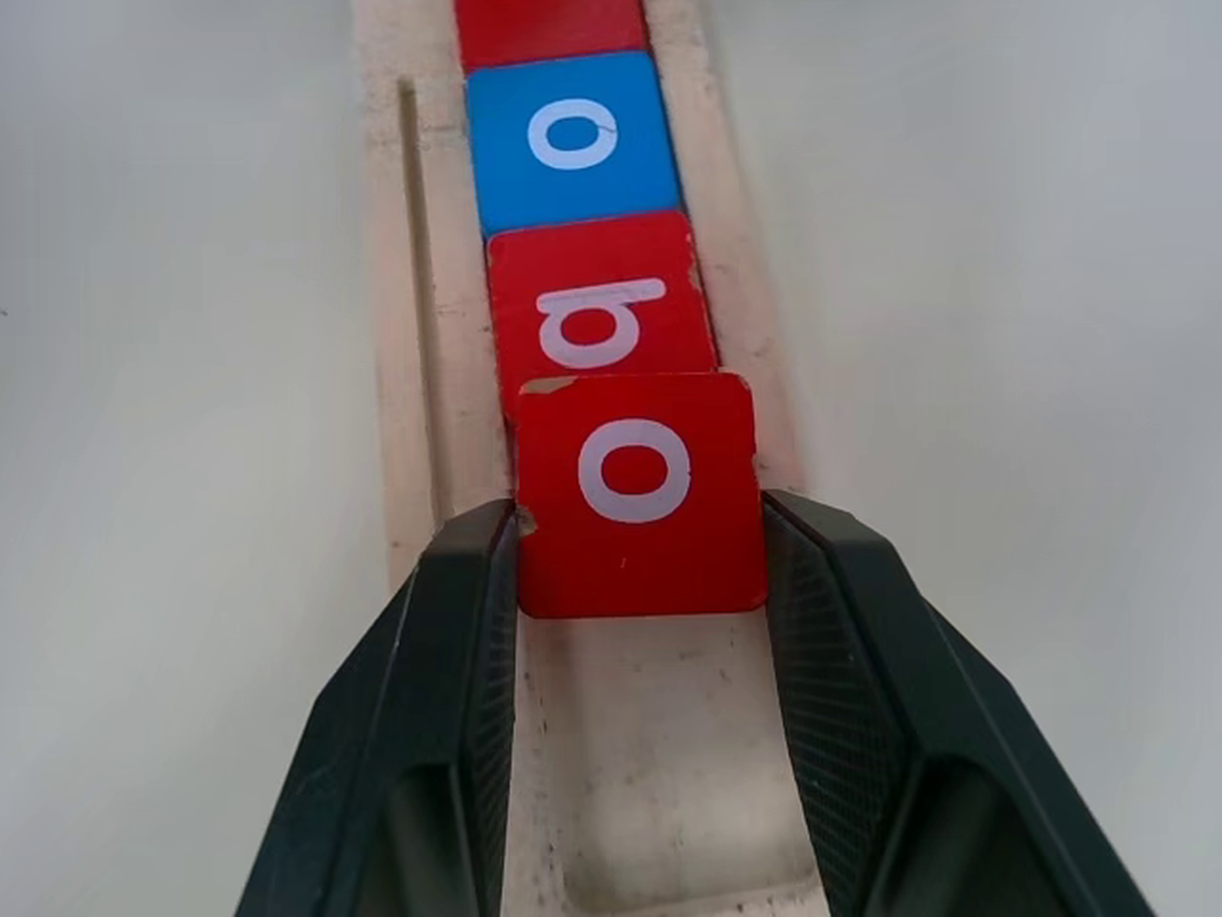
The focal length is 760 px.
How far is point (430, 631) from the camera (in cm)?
6.8
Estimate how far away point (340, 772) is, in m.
0.059
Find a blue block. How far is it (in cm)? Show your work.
Location: (569, 138)
Opposite edges: (475, 153), (665, 126)
Apparent span = sqrt((665 - 475)**2 + (153 - 126)**2) = 192 px
Actual span ~ 3.0 cm
Distance from the camera = focal length * actual span / apparent span = 760 * 3.0 / 192 = 11.9 cm
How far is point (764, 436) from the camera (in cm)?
11.4
